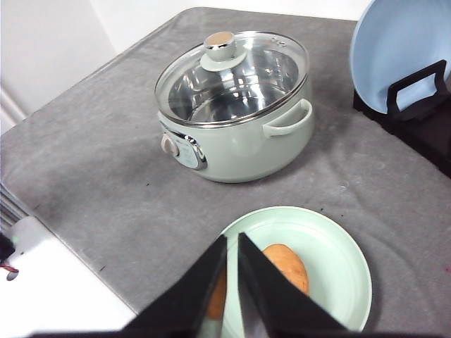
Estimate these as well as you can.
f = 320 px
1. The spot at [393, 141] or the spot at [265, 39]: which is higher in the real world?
It's the spot at [265, 39].
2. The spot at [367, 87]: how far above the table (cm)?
Its height is 6.4 cm.
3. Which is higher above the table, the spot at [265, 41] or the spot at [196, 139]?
It's the spot at [265, 41].
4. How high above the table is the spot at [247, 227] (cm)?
It's 1.7 cm up.
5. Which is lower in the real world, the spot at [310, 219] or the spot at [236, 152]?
The spot at [310, 219] is lower.
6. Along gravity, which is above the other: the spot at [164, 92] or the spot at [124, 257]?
It's the spot at [164, 92].
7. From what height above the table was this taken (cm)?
It's 39.4 cm up.
